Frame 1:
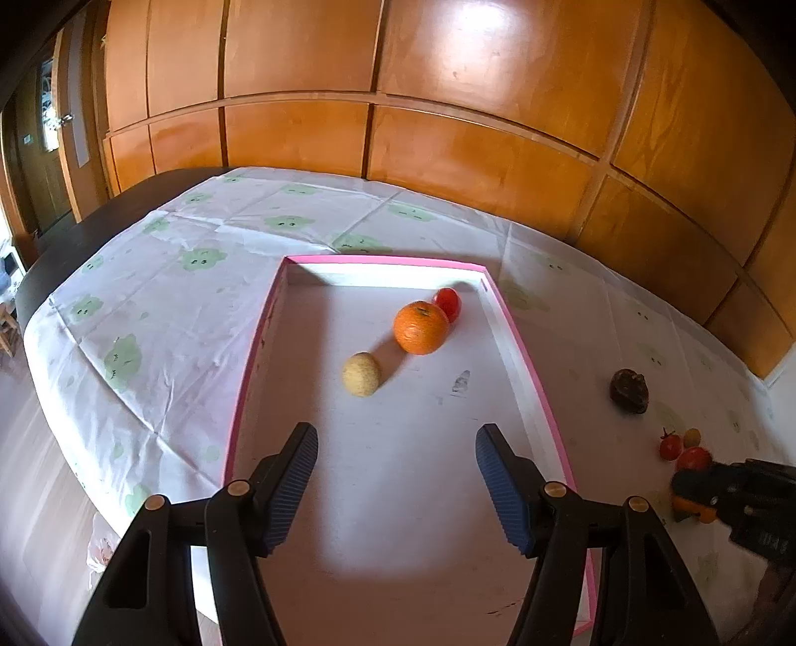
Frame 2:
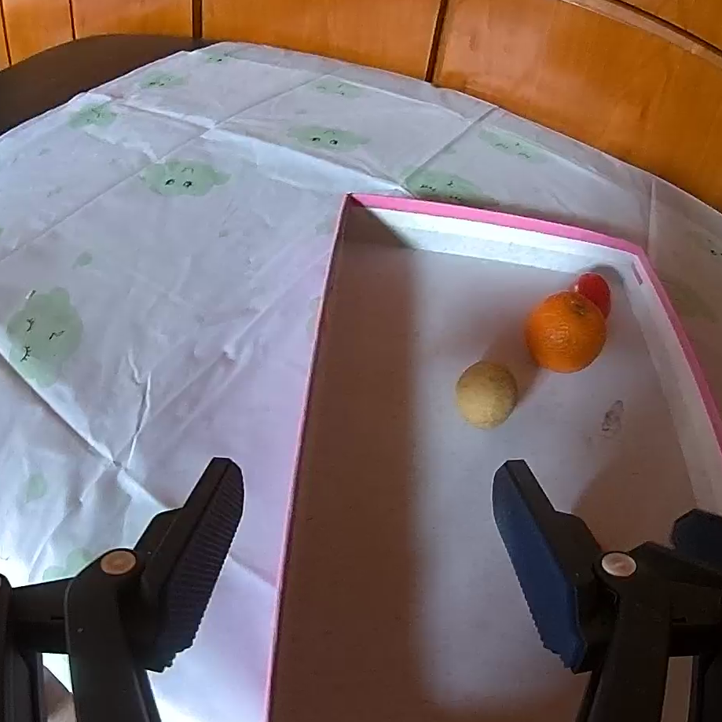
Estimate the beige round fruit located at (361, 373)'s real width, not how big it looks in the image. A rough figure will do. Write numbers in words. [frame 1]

One inch

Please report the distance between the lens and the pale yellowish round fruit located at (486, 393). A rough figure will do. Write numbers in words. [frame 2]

Seven inches

